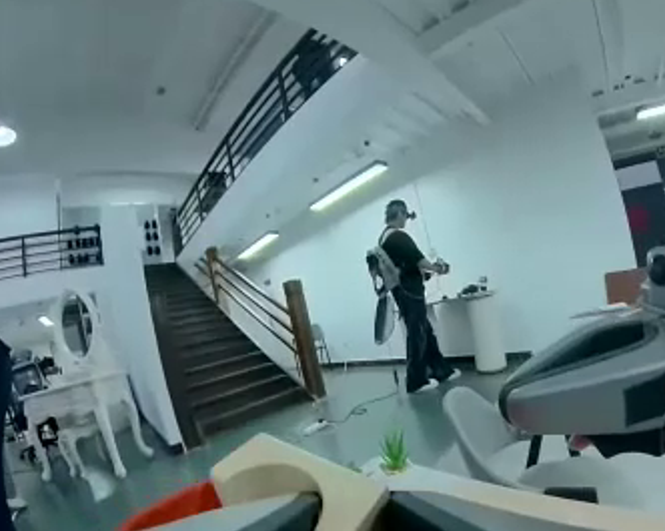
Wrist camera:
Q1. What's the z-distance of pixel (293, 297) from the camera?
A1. 3.11 meters

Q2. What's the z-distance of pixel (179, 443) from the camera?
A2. 1.99 meters

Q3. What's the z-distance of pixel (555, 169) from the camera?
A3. 2.38 meters

